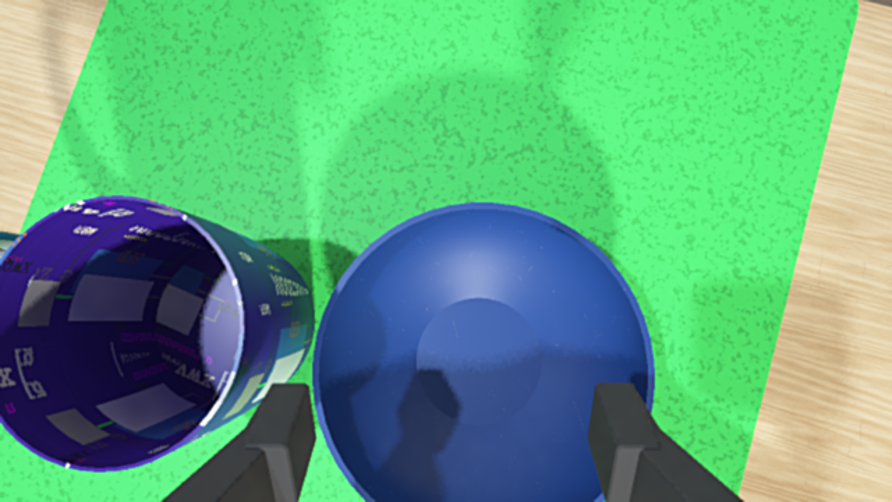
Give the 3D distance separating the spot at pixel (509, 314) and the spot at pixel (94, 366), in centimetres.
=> 16.2
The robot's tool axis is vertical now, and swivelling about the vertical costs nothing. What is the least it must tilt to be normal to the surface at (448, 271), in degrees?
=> 35
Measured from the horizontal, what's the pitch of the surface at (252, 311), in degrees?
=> 90
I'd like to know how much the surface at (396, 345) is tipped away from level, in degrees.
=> 30
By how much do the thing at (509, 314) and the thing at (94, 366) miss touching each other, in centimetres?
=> 0.8
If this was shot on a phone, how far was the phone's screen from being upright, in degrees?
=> 84
